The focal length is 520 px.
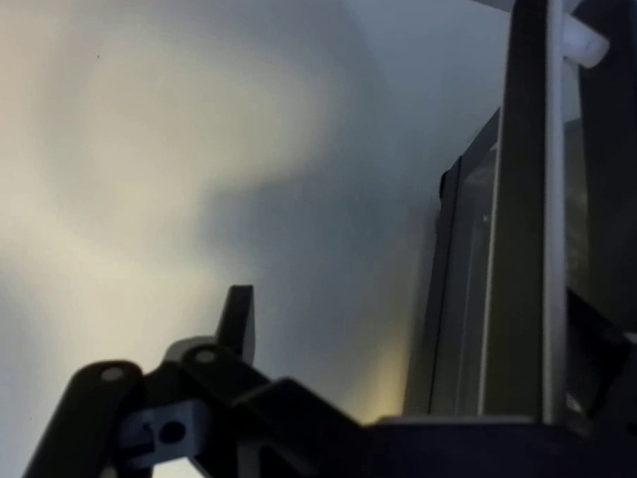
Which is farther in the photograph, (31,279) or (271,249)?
(271,249)

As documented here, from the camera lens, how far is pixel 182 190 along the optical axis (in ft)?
0.878

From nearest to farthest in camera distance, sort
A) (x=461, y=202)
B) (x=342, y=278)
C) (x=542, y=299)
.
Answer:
(x=542, y=299) < (x=342, y=278) < (x=461, y=202)

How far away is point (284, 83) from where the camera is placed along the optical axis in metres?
0.334

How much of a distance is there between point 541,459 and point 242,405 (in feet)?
0.170

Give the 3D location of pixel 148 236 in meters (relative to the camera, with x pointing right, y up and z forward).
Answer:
(-0.083, 0.001, 0.250)

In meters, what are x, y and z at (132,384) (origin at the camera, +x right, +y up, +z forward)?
(-0.038, -0.029, 0.103)

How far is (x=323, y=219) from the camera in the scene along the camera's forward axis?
32.1cm

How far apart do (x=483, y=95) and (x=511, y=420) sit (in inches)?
16.92

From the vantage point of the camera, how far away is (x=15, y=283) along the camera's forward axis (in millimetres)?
209

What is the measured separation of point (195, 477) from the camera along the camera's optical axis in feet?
0.755

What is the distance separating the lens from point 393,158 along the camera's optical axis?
378 mm

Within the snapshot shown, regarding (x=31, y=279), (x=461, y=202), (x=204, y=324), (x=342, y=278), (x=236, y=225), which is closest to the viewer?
(x=31, y=279)

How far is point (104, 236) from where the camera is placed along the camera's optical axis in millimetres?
237

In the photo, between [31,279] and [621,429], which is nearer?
[621,429]

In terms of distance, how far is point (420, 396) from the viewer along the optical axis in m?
0.319

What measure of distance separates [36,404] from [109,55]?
0.172 meters

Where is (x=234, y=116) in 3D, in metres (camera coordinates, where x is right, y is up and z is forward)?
(-0.049, 0.071, 0.302)

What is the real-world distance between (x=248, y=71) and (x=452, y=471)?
0.925ft

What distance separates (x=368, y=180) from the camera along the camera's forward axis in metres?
0.356

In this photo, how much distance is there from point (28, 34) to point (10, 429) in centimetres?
17.7

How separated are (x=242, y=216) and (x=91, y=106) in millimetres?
93
